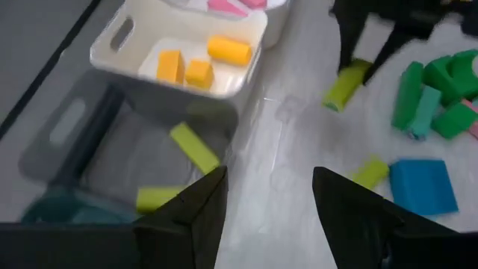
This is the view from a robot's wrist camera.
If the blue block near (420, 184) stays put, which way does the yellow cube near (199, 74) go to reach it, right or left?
right
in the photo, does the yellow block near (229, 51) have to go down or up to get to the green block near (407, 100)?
down
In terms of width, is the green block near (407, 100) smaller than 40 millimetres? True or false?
true
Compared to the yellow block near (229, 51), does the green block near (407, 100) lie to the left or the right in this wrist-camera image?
right
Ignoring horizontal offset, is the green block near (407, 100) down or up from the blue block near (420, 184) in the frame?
up
